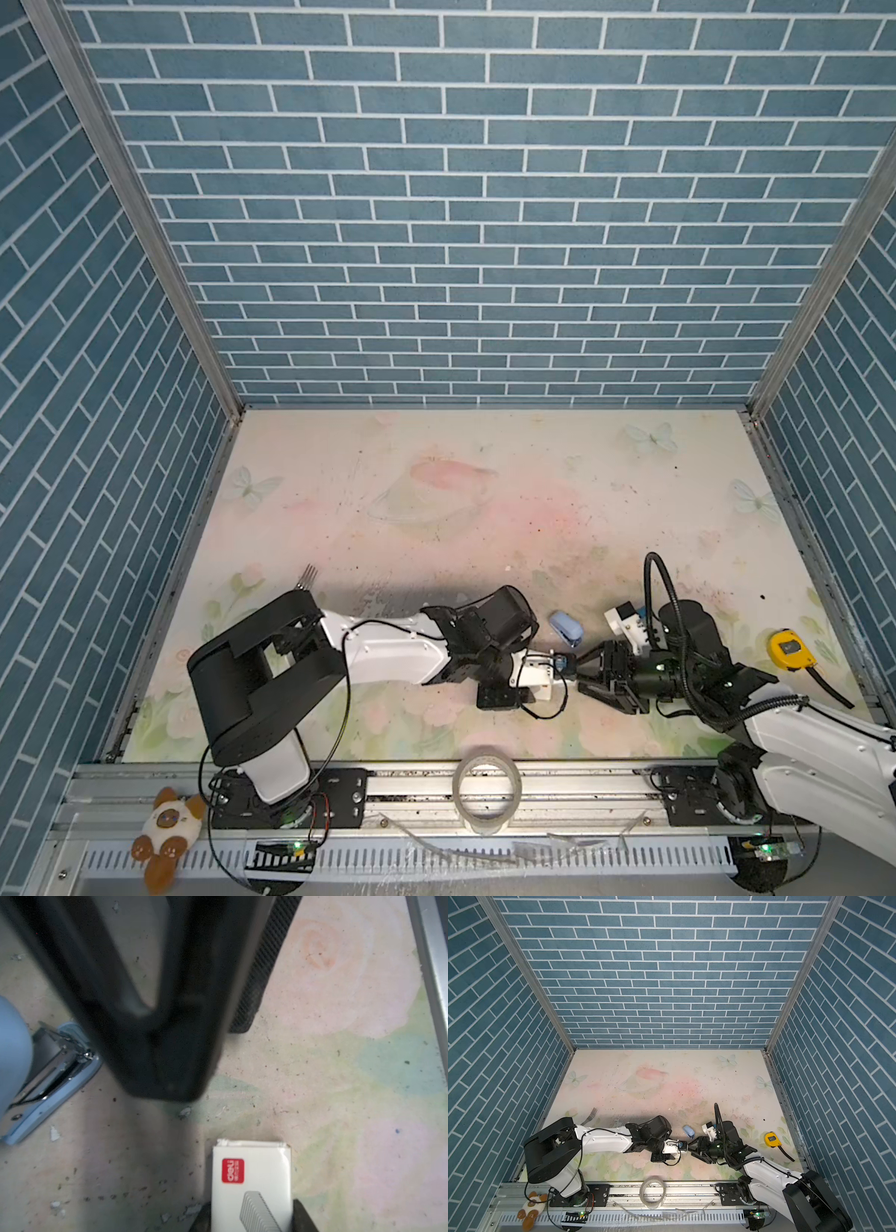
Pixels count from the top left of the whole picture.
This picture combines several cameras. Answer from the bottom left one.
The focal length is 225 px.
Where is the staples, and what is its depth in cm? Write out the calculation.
Position in the image: (251, 1196)
Edge pixels: (211, 1201), (292, 1201)
Span in pixels = 292 - 211 = 81 px
Real span: about 3.0 cm
Depth = focal length * real span / span in pixels = 225 * 3.0 / 81 = 8.3 cm
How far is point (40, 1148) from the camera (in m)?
0.107
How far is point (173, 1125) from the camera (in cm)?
10.4
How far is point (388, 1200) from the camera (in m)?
0.096
